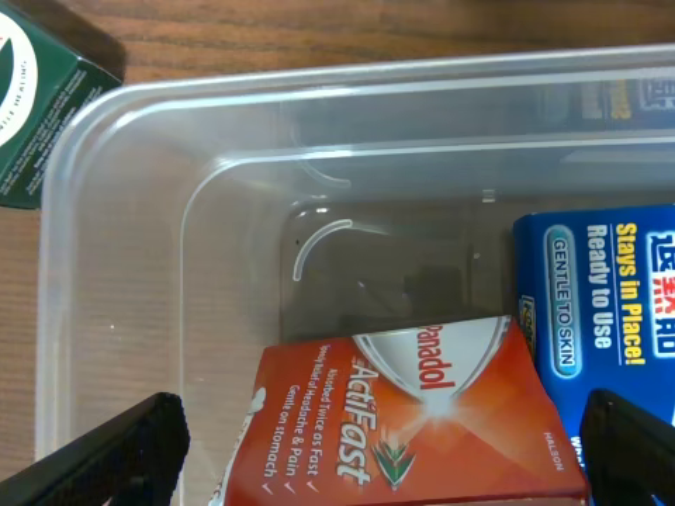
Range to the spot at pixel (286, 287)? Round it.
I'd say 0.18 metres.

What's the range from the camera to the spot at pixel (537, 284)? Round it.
Approximately 0.13 metres.

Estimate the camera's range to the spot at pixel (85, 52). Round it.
The camera is 0.20 metres from the spot at pixel (85, 52).

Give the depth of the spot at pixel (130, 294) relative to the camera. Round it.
The spot at pixel (130, 294) sits about 0.10 metres away.

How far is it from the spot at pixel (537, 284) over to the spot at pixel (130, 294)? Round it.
Approximately 0.11 metres.

